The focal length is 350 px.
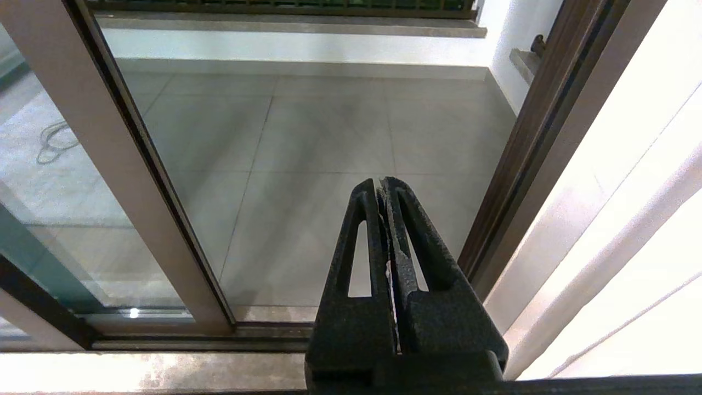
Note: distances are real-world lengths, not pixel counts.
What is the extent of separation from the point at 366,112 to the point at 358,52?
0.429m

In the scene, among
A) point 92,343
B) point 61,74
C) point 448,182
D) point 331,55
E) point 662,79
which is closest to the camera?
point 662,79

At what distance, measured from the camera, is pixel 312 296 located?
107.1cm

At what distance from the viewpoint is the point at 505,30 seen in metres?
1.804

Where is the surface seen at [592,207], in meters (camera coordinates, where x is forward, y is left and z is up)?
(0.432, -0.294, -0.007)

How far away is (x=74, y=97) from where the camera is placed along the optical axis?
0.462m

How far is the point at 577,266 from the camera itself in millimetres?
467

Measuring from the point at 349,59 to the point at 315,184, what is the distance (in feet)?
3.102

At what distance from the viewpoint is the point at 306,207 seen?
132.1 centimetres

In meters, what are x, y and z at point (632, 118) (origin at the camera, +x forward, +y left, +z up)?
(0.368, -0.294, 0.087)

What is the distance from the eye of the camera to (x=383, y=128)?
168.1cm

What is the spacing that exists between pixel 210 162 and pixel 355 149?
613 millimetres

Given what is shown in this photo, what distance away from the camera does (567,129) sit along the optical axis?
426 millimetres

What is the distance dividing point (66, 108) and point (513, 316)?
763 millimetres

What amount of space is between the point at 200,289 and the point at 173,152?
0.887 m

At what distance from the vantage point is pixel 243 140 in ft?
5.111

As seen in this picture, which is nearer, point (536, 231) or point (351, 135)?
point (536, 231)

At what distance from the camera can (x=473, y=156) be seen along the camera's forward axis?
5.131 feet

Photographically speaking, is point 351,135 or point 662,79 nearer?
point 662,79

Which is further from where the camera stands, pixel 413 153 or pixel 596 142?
pixel 413 153

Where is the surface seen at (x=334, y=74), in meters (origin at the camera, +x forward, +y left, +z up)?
(1.964, 0.107, 0.706)

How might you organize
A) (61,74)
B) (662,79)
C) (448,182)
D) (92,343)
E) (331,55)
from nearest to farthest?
(662,79), (61,74), (92,343), (448,182), (331,55)

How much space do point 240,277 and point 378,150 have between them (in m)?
0.804
